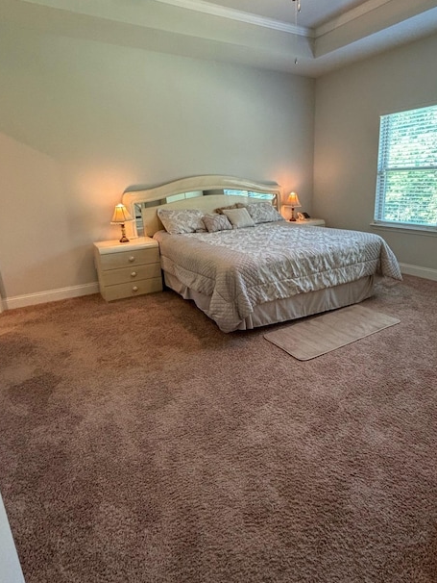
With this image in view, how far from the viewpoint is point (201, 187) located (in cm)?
432

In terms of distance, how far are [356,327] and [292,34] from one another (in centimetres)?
357

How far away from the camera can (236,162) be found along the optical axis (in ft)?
15.1

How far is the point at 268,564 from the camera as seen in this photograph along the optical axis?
1.25 meters

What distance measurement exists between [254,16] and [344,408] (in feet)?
13.3

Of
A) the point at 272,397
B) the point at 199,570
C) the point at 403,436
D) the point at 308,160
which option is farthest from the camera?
the point at 308,160

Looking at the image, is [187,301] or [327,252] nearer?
[327,252]

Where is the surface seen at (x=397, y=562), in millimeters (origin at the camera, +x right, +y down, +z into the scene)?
(634, 945, 1216)

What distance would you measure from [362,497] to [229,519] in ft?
1.85

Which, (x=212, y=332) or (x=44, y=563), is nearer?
(x=44, y=563)

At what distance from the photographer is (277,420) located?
1907 millimetres

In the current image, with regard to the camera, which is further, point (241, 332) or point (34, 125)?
point (34, 125)

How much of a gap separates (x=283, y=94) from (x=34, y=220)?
12.1 ft

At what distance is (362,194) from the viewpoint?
4.59 metres

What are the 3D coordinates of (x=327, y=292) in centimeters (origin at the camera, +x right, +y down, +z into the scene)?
(104, 0, 314)

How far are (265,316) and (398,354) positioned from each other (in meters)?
1.05

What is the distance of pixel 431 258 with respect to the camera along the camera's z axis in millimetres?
3934

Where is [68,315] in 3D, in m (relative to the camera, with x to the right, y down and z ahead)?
(-1.47, 0.22, 3.50)

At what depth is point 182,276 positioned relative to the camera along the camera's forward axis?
3348mm

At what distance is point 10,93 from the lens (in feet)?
10.8

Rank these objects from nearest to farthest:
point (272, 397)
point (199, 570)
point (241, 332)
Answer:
point (199, 570) < point (272, 397) < point (241, 332)

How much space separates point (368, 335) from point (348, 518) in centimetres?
163

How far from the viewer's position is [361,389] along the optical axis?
211 centimetres
